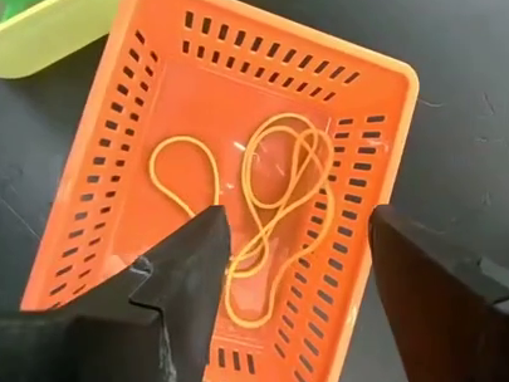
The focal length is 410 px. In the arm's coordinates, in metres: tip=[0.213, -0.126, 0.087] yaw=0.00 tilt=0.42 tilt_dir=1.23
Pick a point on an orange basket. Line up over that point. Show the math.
Orange basket: pixel (243, 190)
Where the gripper would land: (260, 204)
Gap right in the picture: about -0.008 m
Gap up in the picture: about 0.007 m
Picture right, in the arm's axes = (cos(yaw), sin(yaw)) = (cos(0.00), sin(0.00)) = (1.000, 0.000)
Picture up, in the arm's axes = (-sin(yaw), cos(yaw)) = (0.000, 1.000)
Move = gap right * picture right + gap up * picture up = -0.008 * (1.000, 0.000) + 0.007 * (0.000, 1.000) = (-0.008, 0.007) m
Target = tip + move = (0.213, -0.126) + (-0.008, 0.007) = (0.205, -0.119) m
Length of the move = sqrt((-0.008)^2 + 0.007^2) = 0.011 m
Lined up to begin with (within 0.02 m)? 0.011 < 0.02, so yes
